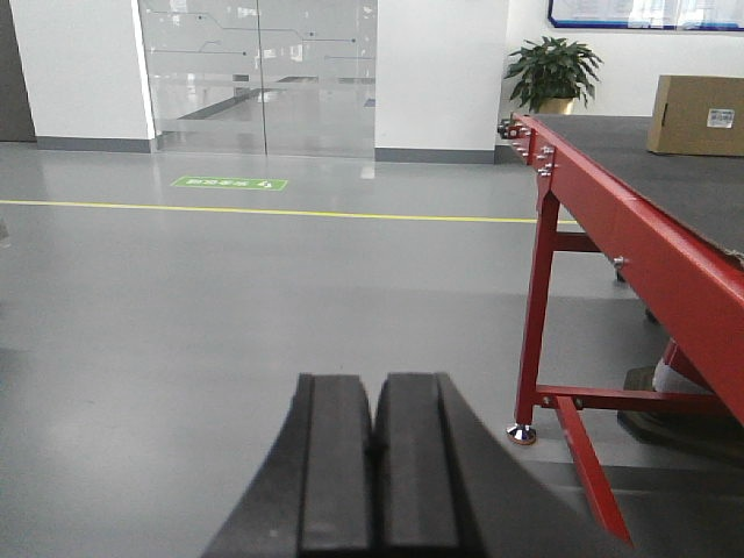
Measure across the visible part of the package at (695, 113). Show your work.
True size ≈ 15.4 cm
Edges: (694, 154), (697, 75)
Apparent size = √((697 − 694)² + (154 − 75)²) = 79 px
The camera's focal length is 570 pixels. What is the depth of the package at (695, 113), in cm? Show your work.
Distance from the camera = focal length × true size / apparent size = 570 × 15.4 / 79 = 111.1 cm
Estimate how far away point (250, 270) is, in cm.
244.2
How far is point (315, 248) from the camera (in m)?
2.70
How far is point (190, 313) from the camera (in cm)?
207.4
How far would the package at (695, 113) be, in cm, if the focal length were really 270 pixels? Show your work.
Distance from the camera = focal length × true size / apparent size = 270 × 15.4 / 79 = 52.6 cm
